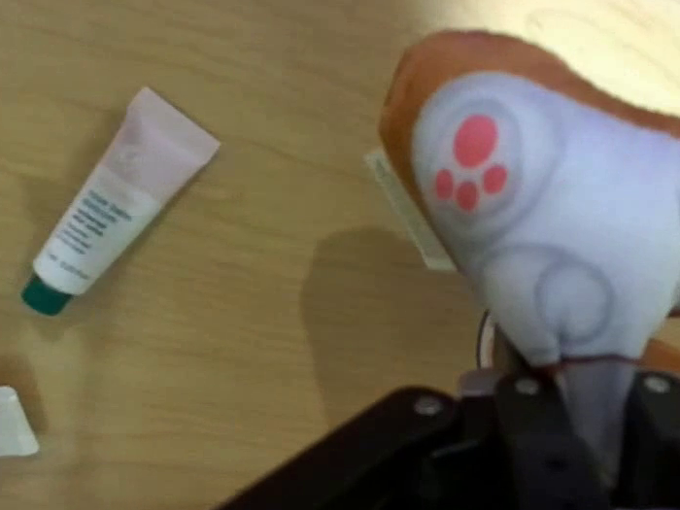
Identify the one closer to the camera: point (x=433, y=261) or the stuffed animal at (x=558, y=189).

stuffed animal at (x=558, y=189)

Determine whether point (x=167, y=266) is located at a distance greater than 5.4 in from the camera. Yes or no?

Yes

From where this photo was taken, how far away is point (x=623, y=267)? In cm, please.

13.0

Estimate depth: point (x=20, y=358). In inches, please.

9.2

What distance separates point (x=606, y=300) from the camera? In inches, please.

5.1

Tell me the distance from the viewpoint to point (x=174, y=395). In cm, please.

24.2

